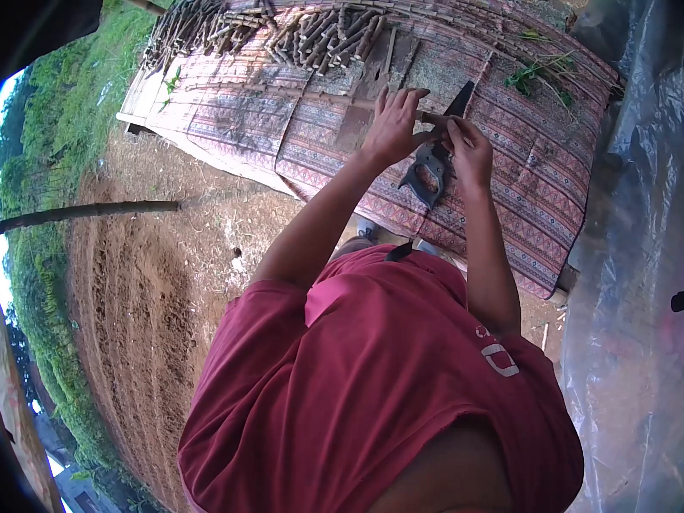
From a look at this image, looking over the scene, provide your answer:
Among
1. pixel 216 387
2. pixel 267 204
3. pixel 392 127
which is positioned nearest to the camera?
pixel 216 387

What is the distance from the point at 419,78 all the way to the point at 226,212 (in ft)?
4.86

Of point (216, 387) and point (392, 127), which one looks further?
point (392, 127)

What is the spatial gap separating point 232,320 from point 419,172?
1.745 feet

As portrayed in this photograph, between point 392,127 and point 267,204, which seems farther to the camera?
point 267,204

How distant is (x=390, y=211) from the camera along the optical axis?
25.72 inches

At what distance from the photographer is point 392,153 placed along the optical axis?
1.229ft

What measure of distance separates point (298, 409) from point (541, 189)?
711mm

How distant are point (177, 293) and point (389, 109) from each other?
215.0 centimetres

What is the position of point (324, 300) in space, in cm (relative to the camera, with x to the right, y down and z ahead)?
(-3.0, 7.5, 44.7)

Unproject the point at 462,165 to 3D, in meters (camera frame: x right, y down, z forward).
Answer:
(0.186, -0.144, 0.366)

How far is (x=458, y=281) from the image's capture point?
46.8 cm

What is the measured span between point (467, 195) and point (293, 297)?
11.95 inches

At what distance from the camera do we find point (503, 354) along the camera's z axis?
250mm

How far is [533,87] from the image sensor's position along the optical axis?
46.5 centimetres

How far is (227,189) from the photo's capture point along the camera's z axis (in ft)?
5.33

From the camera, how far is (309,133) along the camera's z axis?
2.257 ft

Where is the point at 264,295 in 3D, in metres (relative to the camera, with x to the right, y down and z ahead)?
(-0.093, 0.046, 0.303)

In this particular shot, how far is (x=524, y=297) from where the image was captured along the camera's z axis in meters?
1.17

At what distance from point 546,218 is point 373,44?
67.1 cm

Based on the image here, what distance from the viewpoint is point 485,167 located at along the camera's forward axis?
1.154 feet

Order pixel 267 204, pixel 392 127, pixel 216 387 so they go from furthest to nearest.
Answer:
pixel 267 204, pixel 392 127, pixel 216 387
